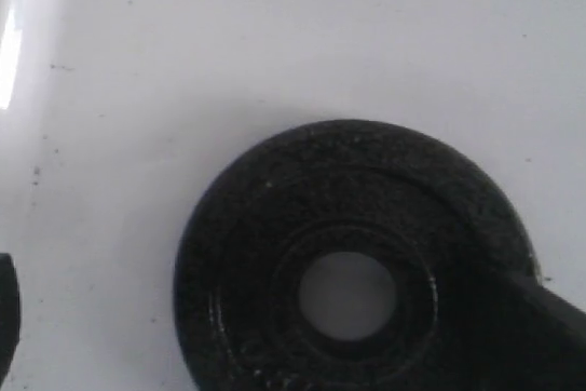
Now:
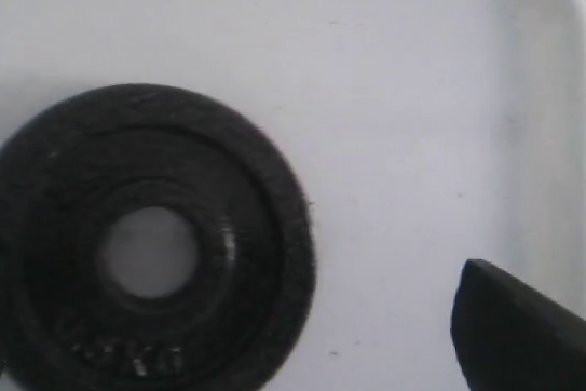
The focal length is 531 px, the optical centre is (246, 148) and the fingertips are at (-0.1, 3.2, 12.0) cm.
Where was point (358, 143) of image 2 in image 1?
out of view
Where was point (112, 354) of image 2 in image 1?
[290, 390]
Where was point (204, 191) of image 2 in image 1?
[415, 246]
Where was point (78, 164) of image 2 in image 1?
[289, 197]
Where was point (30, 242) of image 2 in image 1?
[234, 263]
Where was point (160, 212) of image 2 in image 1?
[364, 258]
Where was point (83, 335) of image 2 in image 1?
[266, 363]
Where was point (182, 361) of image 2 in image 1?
out of view
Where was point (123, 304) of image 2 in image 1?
[307, 345]
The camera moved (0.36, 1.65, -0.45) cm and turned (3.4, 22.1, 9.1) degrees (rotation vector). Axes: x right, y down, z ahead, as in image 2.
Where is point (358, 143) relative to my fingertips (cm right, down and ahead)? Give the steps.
Same point in image 1: out of view, so can't triangulate
Estimated depth ≈ 16.5 cm
Right of the camera = (x − centre x) × depth / focal length = (358 − 246) × 16.5 / 531 = 3.5 cm
Down from the camera = (y − centre y) × depth / focal length = (143 − 148) × 16.5 / 531 = -0.2 cm
Offset = (right, down, depth) − fingertips = (3.5, -0.2, 16.5) − (-0.1, 3.2, 12.0) = (3.6, -3.4, 4.5) cm
Between the fingers? no
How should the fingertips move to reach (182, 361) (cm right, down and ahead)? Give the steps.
Same point in image 1: out of view, so can't triangulate
Estimated depth ≈ 13.8 cm
Right of the camera = (x − centre x) × depth / focal length = (182 − 246) × 13.8 / 531 = -1.7 cm
Down from the camera = (y − centre y) × depth / focal length = (361 − 148) × 13.8 / 531 = 5.5 cm
Offset = (right, down, depth) − fingertips = (-1.7, 5.5, 13.8) − (-0.1, 3.2, 12.0) = (-1.6, 2.3, 1.8) cm
Between the fingers? no
